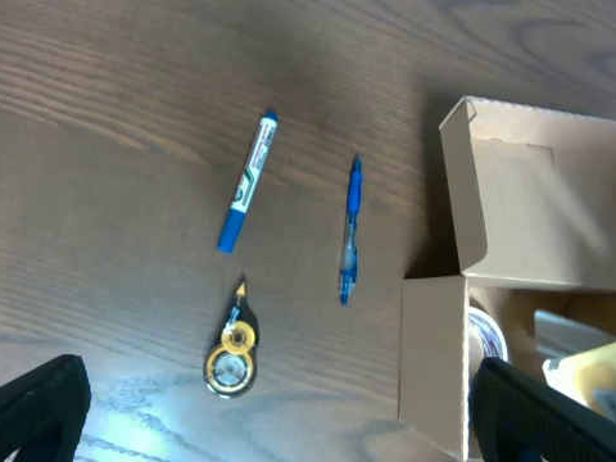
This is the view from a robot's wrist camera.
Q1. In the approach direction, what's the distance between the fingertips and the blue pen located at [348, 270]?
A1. about 27.1 cm

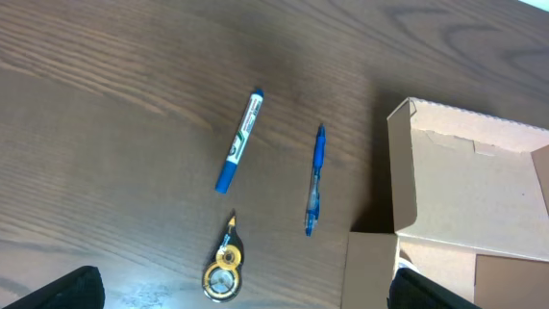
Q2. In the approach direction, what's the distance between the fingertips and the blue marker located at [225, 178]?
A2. about 26.7 cm

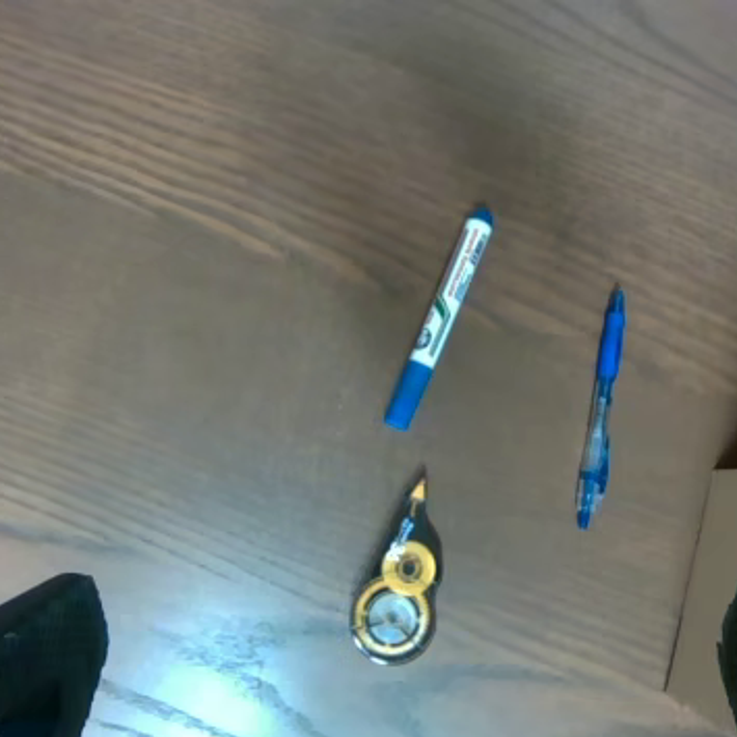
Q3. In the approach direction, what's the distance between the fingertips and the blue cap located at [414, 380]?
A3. about 27.1 cm

